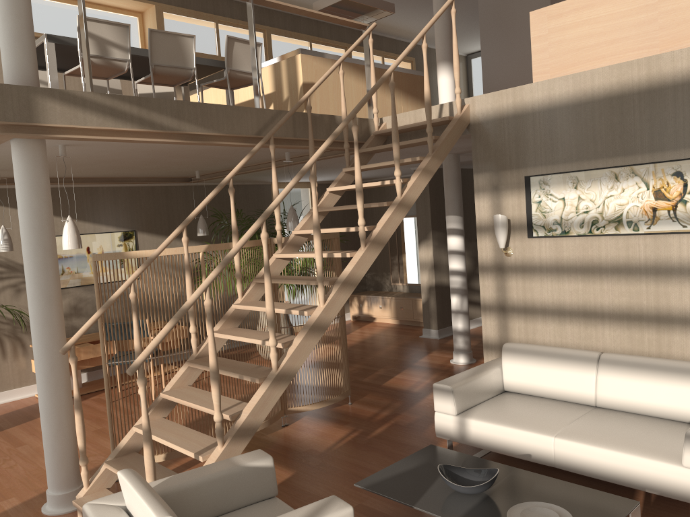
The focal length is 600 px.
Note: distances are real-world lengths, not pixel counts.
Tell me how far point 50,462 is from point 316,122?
3311 mm

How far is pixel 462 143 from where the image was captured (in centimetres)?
569

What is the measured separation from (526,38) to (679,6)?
4.66 m

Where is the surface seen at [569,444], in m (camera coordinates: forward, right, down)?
(3.49, 1.31, 1.09)

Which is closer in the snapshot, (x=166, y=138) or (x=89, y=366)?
(x=166, y=138)

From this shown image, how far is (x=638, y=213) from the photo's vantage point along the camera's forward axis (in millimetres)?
4131

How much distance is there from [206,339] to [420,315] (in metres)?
5.29

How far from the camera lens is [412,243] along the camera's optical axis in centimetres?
986

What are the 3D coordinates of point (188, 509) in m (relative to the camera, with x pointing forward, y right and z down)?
(2.79, -0.73, 1.17)

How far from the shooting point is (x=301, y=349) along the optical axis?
3.72 metres

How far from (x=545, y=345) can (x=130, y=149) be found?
3.79 m

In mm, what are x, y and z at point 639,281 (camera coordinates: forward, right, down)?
(4186, 2060, 158)

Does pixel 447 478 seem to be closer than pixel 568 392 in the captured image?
Yes

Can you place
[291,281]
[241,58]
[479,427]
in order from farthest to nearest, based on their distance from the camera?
1. [241,58]
2. [291,281]
3. [479,427]

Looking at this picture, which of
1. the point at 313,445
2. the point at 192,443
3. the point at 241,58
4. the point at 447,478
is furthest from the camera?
the point at 241,58

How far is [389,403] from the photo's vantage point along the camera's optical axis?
5618 mm

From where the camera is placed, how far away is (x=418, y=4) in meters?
9.59

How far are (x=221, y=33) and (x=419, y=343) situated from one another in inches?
206

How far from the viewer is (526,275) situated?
4797mm

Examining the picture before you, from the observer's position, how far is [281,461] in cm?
444

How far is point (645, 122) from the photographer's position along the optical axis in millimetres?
4057

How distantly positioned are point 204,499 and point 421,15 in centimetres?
923

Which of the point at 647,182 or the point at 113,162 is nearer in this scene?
the point at 647,182
